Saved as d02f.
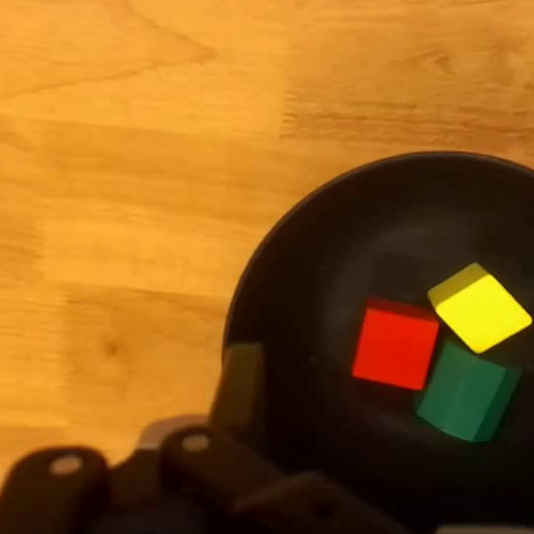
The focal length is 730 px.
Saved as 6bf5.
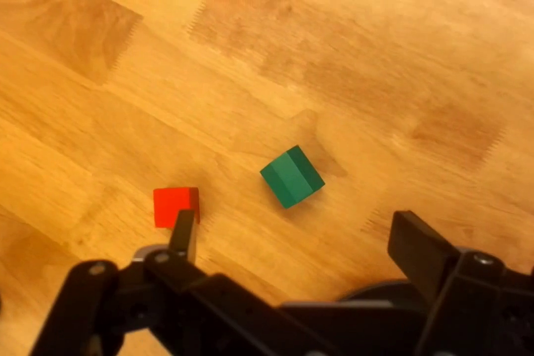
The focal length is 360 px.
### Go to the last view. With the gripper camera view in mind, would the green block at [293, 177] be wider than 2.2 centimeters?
yes

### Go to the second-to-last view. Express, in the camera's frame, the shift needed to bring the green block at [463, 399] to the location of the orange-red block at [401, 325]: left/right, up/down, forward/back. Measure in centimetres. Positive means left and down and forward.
(+2.8, -3.4, +0.1)

